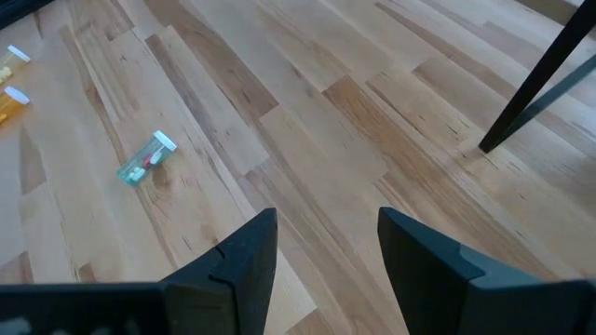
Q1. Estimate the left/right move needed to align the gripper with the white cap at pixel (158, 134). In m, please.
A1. left by 0.167 m

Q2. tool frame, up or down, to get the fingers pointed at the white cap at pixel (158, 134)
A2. down

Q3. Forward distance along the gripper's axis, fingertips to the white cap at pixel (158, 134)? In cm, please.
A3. 21.6 cm

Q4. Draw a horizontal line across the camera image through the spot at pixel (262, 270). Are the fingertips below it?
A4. no

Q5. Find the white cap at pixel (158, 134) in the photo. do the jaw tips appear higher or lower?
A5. lower

